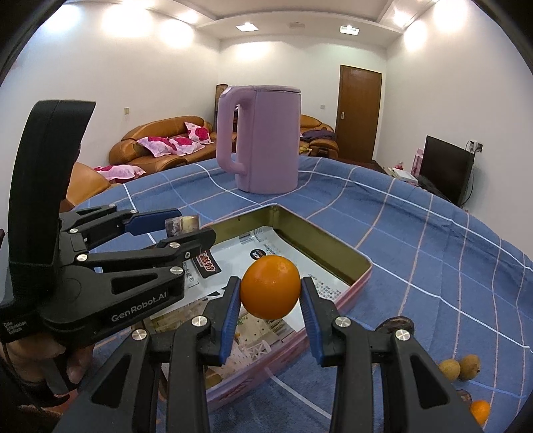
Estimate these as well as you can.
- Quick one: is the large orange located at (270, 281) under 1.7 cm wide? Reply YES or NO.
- NO
